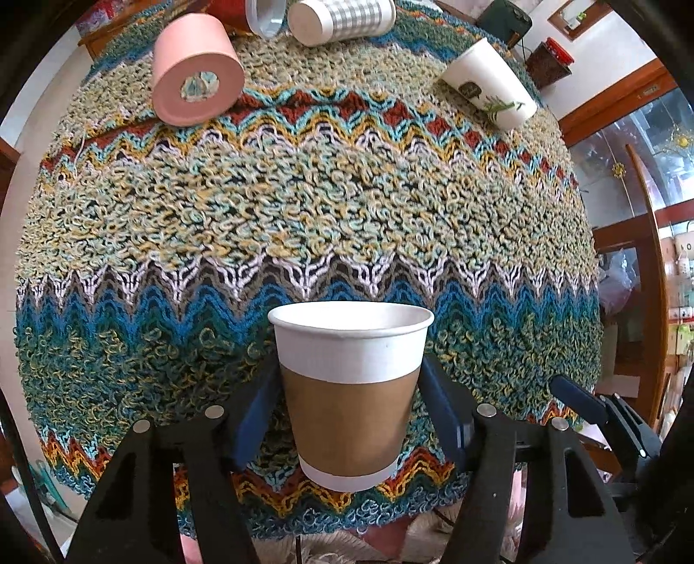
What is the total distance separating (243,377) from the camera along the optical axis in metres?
0.143

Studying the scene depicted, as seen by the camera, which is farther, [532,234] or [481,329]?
[532,234]

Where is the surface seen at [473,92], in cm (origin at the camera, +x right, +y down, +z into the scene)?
(11.7, -18.4, 17.7)

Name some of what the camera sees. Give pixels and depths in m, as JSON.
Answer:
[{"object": "cup", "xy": [350, 391], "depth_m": 0.087}, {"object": "desk", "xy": [304, 217], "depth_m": 0.158}]

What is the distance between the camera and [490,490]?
43mm

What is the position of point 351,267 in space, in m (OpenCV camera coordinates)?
(0.003, -0.014, 0.164)

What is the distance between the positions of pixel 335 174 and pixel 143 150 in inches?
5.97

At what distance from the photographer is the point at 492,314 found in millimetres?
185

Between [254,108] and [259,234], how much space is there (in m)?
0.106

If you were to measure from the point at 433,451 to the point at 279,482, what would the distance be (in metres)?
0.113

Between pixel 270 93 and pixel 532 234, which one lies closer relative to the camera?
pixel 270 93

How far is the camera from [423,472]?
16.2 centimetres

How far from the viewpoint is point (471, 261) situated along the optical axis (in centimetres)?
18.1

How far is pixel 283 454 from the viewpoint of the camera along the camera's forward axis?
0.143m

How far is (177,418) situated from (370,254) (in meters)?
0.165

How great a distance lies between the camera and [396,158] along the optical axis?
0.586ft

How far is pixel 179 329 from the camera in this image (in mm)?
137

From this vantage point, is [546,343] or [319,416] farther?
[546,343]
